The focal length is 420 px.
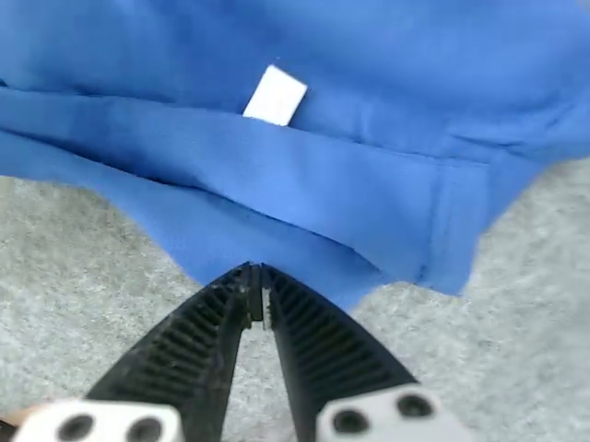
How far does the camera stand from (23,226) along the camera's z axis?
18.9cm

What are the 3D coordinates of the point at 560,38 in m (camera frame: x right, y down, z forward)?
(0.089, -0.059, 0.138)

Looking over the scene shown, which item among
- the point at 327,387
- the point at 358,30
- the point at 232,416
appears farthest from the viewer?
the point at 232,416

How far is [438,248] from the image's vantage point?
158 mm

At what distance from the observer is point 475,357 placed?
0.692ft

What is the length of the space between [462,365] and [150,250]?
164mm

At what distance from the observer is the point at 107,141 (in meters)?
0.150

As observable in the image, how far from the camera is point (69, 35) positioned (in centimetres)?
14.1

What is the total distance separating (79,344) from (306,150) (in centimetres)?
16.2

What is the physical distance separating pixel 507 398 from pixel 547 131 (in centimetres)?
15.1

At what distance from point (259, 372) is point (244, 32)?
0.166m

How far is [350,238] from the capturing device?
0.517 feet

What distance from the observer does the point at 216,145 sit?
150 millimetres

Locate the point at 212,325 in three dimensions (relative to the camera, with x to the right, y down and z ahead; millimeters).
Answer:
(-19, 26, 100)

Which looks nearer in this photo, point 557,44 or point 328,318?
point 328,318

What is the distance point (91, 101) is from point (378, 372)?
0.130m

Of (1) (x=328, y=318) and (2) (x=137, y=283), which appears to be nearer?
(1) (x=328, y=318)

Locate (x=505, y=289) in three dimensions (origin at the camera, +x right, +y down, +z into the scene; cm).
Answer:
(9.8, 3.4, 19.1)

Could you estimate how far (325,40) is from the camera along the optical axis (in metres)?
0.140

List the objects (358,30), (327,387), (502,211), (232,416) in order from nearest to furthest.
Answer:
1. (327,387)
2. (358,30)
3. (502,211)
4. (232,416)

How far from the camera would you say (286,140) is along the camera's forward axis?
0.150 metres

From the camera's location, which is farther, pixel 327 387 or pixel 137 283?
pixel 137 283

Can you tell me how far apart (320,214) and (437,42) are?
0.069 metres
